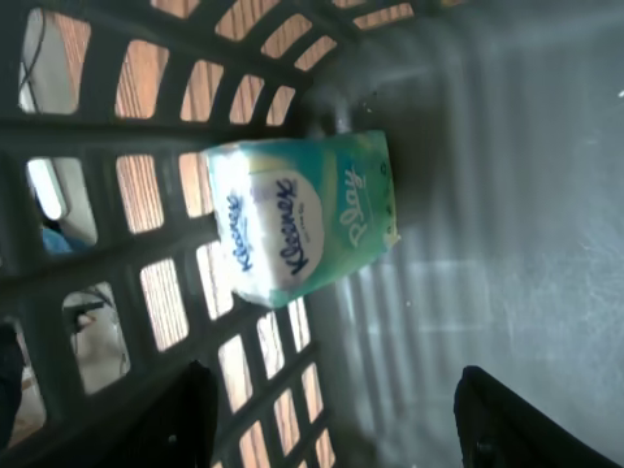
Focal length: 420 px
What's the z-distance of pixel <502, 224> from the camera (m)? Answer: 0.171 meters.
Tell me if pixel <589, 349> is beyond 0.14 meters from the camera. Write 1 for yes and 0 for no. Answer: 1
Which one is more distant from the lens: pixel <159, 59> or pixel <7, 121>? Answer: Pixel <159, 59>.
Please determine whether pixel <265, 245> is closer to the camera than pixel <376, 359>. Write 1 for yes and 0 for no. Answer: 1
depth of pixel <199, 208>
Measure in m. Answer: 0.143 meters.
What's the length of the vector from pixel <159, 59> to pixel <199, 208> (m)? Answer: 0.047 meters.
